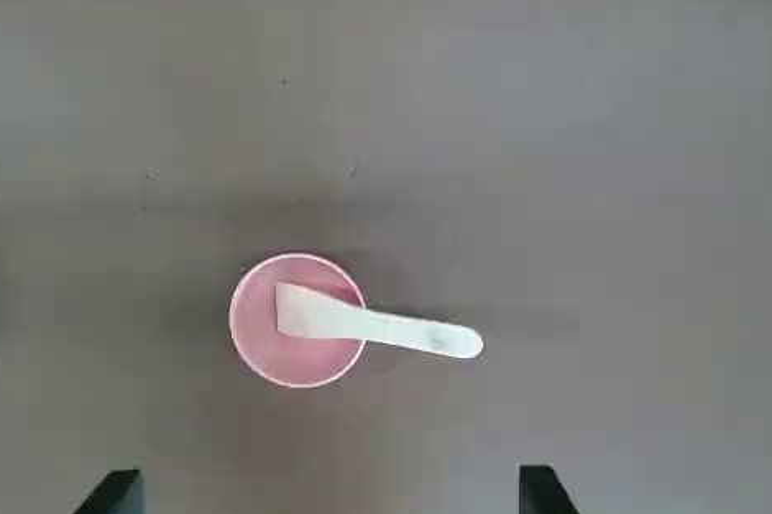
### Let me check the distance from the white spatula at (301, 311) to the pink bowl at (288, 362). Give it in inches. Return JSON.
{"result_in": 2}

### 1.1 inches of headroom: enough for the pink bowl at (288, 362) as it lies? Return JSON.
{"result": false}

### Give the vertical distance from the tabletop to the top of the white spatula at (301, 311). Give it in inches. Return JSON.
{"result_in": 4}

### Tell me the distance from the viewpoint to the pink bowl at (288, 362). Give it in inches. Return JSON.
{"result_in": 23}

